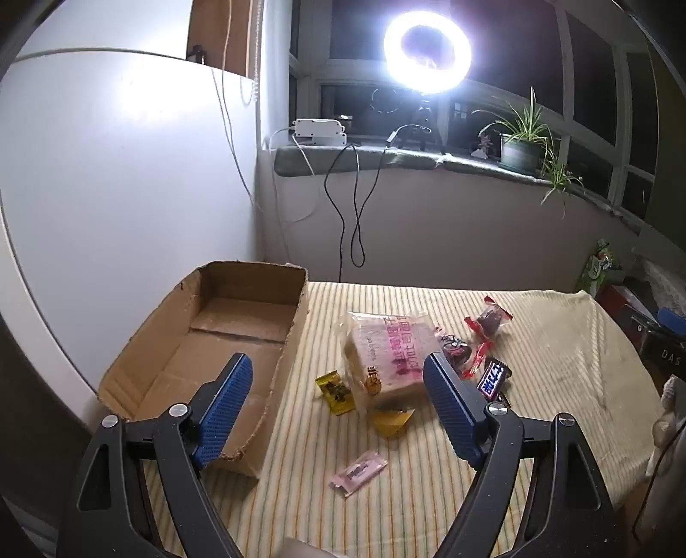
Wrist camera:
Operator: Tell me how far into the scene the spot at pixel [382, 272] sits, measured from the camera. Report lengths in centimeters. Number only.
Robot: 76.8
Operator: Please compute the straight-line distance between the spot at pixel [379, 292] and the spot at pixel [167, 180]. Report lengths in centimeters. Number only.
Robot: 37.1
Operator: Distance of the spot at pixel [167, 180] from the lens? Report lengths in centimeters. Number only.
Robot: 30.0
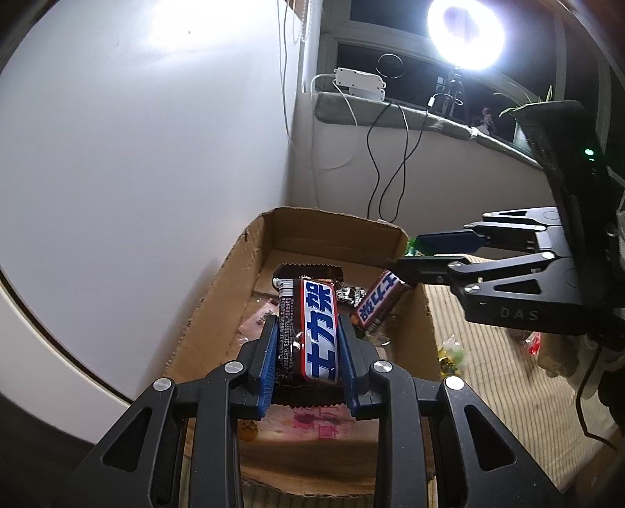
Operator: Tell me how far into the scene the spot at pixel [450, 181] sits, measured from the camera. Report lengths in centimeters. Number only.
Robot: 55.8
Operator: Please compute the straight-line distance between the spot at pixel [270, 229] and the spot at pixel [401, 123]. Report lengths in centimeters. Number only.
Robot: 45.8
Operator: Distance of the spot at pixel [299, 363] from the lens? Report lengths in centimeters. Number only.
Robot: 9.7
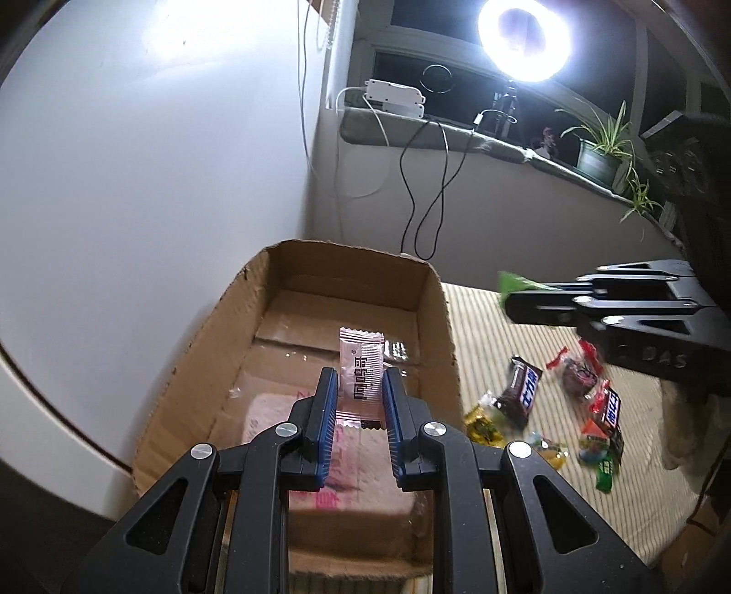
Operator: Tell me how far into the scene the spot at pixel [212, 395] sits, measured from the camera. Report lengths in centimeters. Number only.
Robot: 17.8
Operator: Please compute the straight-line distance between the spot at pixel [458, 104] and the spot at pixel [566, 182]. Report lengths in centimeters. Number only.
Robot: 129.8
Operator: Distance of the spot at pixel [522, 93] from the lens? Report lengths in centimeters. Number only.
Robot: 90.0
